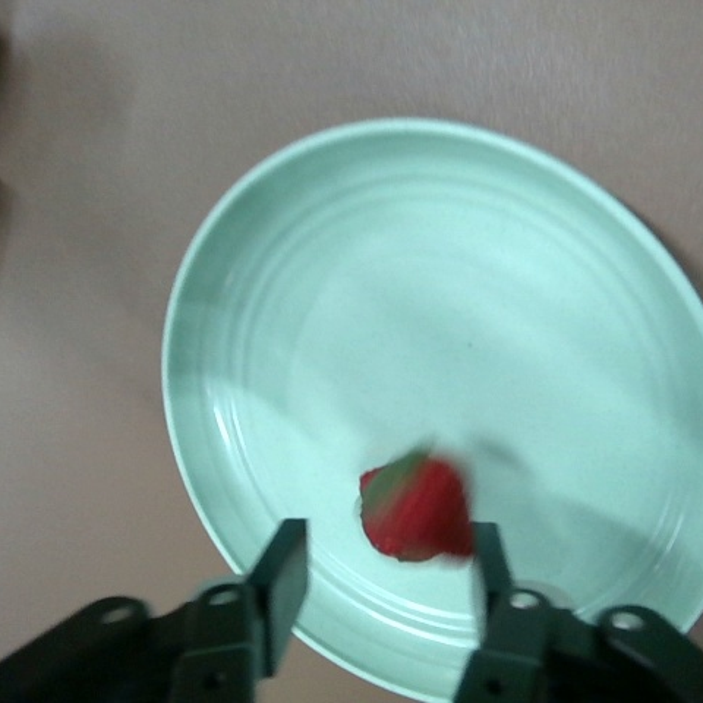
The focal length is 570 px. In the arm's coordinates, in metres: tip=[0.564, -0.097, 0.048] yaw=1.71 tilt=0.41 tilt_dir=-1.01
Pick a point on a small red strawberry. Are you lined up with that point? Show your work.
Small red strawberry: at (413, 498)
Spot straight below the gripper: (410, 542)
Offset right in the picture ~ -0.001 m
Offset up in the picture ~ 0.011 m
Picture right, in the arm's axes = (cos(yaw), sin(yaw)) = (cos(1.71), sin(1.71)) = (-0.139, 0.990)
Picture up, in the arm's axes = (-sin(yaw), cos(yaw)) = (-0.990, -0.139)
Move = offset right * picture right + offset up * picture up = -0.001 * (-0.139, 0.990) + 0.011 * (-0.990, -0.139) = (-0.011, -0.003) m
Goal = tip + move = (0.564, -0.097) + (-0.011, -0.003) = (0.553, -0.100) m
Distance to move = sqrt((-0.011)**2 + (-0.003)**2) = 0.011 m
Lined up (within 0.02 m)? 0.011 < 0.02, so yes
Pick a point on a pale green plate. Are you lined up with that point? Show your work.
Pale green plate: at (407, 281)
Spot straight below the gripper: (410, 542)
Offset right in the picture ~ -0.012 m
Offset up in the picture ~ 0.078 m
Picture right, in the arm's axes = (cos(yaw), sin(yaw)) = (cos(1.71), sin(1.71)) = (-0.139, 0.990)
Picture up, in the arm's axes = (-sin(yaw), cos(yaw)) = (-0.990, -0.139)
Move = offset right * picture right + offset up * picture up = -0.012 * (-0.139, 0.990) + 0.078 * (-0.990, -0.139) = (-0.076, -0.023) m
Goal = tip + move = (0.564, -0.097) + (-0.076, -0.023) = (0.488, -0.120) m
Distance to move = sqrt((-0.076)**2 + (-0.023)**2) = 0.079 m
Lined up (within 0.02 m)? 0.079 >= 0.02, so no
